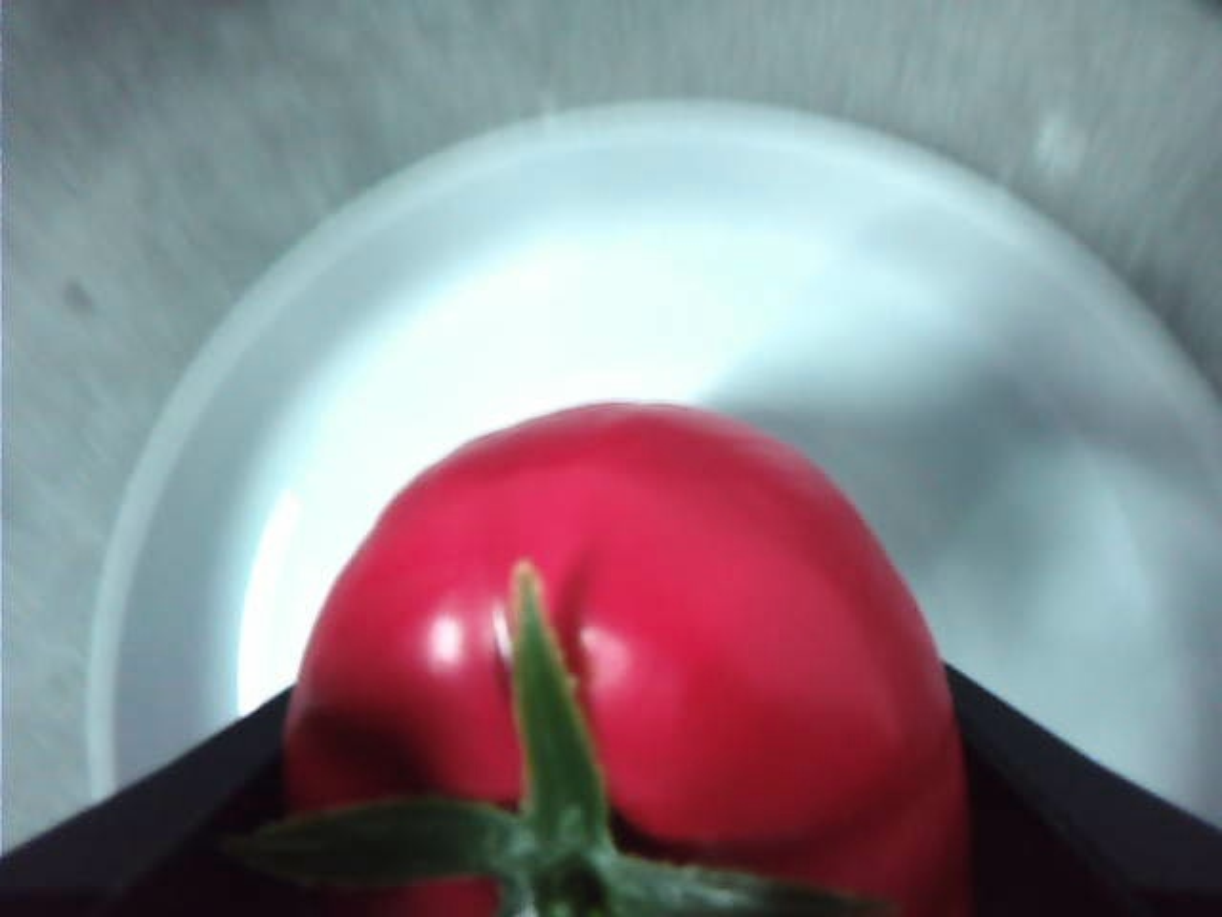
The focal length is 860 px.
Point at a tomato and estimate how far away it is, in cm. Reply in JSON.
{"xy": [745, 635], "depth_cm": 8.3}
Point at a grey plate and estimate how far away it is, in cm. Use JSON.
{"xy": [808, 277], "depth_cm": 14.5}
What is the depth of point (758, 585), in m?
0.085
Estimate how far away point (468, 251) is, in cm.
15.2
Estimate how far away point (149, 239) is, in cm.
17.5
